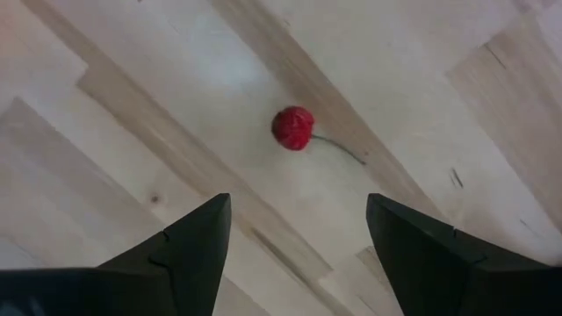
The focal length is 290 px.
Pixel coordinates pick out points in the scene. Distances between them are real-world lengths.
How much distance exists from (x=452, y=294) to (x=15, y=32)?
0.711 ft

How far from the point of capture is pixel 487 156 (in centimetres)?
15.4

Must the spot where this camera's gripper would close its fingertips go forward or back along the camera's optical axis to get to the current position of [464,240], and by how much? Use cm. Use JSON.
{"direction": "back", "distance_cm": 4.0}

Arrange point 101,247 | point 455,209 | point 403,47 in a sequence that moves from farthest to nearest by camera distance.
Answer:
point 101,247
point 455,209
point 403,47

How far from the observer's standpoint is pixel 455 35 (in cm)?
13.6

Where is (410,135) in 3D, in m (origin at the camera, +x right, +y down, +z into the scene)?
(0.070, -0.011, 0.153)

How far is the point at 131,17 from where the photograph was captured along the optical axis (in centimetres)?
14.2

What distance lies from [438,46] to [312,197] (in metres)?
0.10

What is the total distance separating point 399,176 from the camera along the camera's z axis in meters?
0.16

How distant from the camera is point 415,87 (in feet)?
0.48

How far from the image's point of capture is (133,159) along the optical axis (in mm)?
167

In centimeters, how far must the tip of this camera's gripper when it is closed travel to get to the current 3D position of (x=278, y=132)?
4.6

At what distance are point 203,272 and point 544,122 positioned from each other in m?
0.18

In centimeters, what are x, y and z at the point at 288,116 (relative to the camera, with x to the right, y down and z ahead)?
(0.4, -2.0, 13.9)

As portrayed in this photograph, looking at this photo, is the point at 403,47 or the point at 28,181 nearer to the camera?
the point at 403,47

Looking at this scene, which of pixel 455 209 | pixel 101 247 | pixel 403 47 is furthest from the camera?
pixel 101 247

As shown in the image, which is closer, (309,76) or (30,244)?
(309,76)

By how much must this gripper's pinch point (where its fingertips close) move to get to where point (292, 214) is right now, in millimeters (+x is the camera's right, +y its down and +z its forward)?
(-3, 16, 63)

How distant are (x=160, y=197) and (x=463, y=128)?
6.93 inches

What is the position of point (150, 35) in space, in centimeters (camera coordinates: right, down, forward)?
(-6.6, -6.2, 14.4)

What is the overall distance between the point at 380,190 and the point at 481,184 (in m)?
0.06

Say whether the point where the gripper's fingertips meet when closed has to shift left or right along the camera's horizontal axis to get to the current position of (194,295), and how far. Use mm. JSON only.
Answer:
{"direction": "left", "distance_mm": 31}

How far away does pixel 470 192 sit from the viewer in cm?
16.2

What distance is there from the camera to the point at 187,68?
14.8cm

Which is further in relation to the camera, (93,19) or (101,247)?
(101,247)

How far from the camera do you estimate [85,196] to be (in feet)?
0.58

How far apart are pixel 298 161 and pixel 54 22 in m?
0.14
